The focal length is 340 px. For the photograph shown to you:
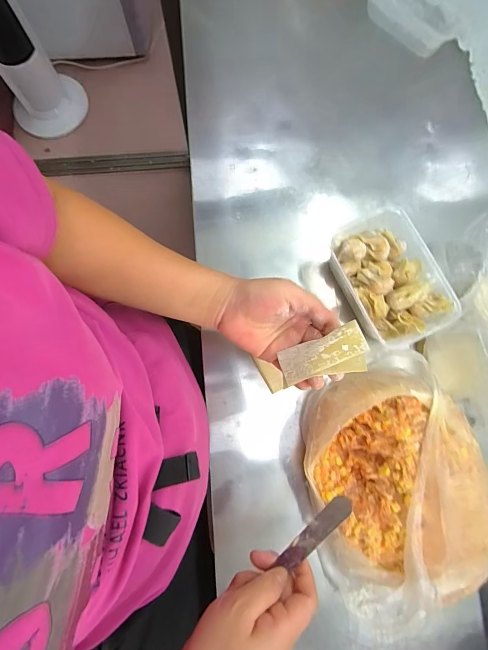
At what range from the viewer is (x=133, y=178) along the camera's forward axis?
4.482 feet

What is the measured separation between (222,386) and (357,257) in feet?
1.233

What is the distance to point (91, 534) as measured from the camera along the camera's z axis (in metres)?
0.195

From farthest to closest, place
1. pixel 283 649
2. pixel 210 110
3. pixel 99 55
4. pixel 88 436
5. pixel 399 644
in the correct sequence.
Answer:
pixel 99 55 → pixel 210 110 → pixel 399 644 → pixel 283 649 → pixel 88 436

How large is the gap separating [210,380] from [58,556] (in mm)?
498

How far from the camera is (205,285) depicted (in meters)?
0.322

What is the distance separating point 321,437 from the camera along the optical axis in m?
0.378

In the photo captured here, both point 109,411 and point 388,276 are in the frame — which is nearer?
point 109,411

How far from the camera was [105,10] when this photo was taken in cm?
120.3

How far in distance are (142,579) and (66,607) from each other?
0.518ft

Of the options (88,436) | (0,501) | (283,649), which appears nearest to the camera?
(0,501)

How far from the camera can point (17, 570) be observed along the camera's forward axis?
160 millimetres

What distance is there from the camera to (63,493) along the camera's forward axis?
0.176 meters

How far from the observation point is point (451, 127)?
57.2cm

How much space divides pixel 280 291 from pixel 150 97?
5.488 ft

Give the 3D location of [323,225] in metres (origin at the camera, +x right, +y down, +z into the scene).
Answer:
(0.288, -0.362, 1.215)

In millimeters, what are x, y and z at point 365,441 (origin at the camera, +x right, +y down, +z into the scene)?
(139, 132, 383)

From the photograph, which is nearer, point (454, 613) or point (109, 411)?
point (109, 411)

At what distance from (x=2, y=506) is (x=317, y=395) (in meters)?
0.331

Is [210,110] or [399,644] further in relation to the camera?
[210,110]

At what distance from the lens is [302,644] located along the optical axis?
0.392 meters

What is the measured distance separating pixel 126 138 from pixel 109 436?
1885mm

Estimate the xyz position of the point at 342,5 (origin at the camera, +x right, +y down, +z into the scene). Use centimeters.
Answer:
(17.0, -55.2, 58.0)
